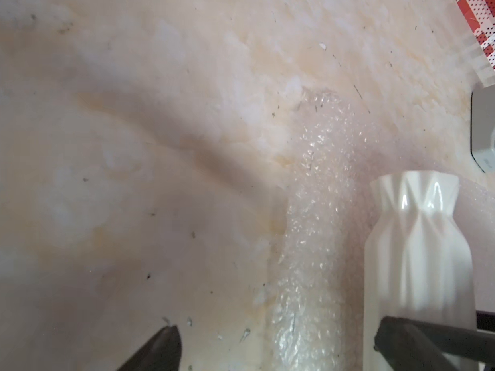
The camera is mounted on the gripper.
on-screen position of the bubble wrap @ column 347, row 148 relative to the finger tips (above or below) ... above
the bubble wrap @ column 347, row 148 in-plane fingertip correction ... right: 48 millimetres and up: 18 millimetres
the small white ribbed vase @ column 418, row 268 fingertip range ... 82 millimetres
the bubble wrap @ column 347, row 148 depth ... 212 millimetres
